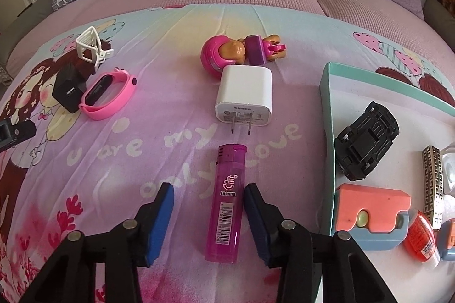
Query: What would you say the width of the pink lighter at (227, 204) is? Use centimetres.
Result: 1.9 centimetres
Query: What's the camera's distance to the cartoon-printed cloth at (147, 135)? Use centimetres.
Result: 15.9 centimetres
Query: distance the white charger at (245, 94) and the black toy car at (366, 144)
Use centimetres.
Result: 9.4 centimetres
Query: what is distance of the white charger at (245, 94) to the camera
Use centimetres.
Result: 13.5 centimetres
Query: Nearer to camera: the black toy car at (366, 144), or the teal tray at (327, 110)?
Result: The black toy car
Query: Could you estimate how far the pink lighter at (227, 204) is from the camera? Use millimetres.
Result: 112 millimetres
